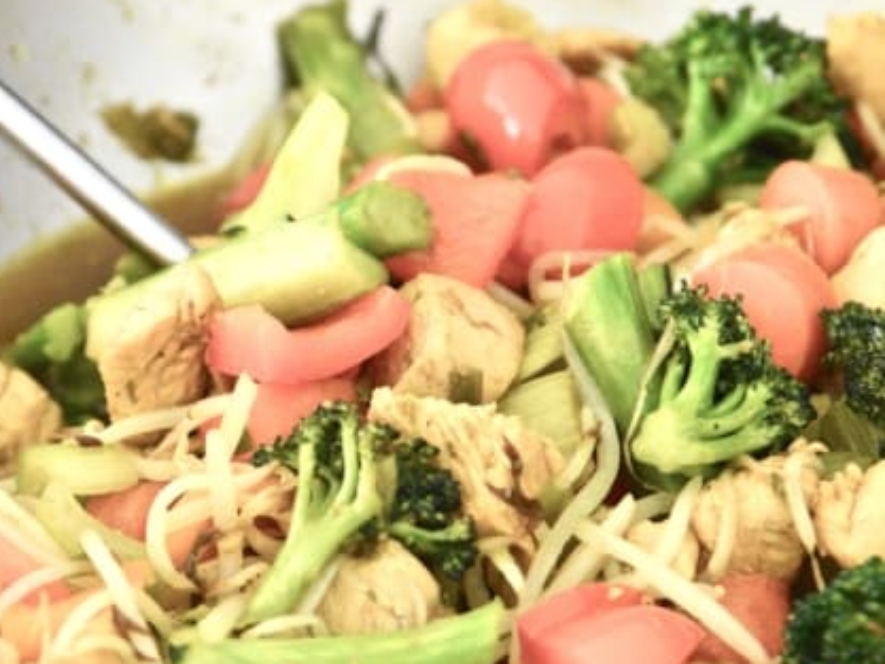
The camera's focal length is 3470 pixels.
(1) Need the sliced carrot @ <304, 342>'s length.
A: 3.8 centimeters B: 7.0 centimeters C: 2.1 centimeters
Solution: A: 3.8 centimeters
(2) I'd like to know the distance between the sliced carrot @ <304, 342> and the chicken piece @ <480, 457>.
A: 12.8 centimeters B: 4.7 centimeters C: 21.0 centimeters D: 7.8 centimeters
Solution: B: 4.7 centimeters
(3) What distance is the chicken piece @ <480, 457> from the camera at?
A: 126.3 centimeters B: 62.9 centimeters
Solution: B: 62.9 centimeters
